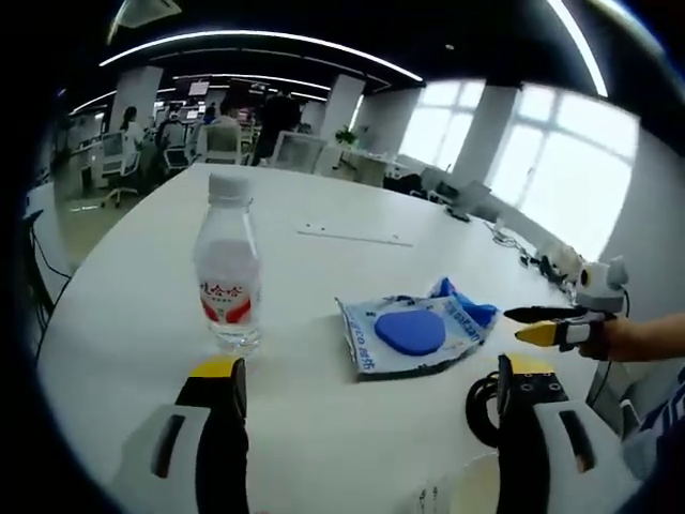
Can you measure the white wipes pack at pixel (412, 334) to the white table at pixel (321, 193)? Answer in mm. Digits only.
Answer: 603
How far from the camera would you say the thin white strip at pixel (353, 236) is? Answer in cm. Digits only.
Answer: 52.2
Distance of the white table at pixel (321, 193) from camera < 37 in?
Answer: yes
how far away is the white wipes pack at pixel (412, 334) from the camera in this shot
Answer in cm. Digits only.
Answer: 29.0
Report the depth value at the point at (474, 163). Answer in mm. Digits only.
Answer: 2625
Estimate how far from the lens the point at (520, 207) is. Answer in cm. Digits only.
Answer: 206.3
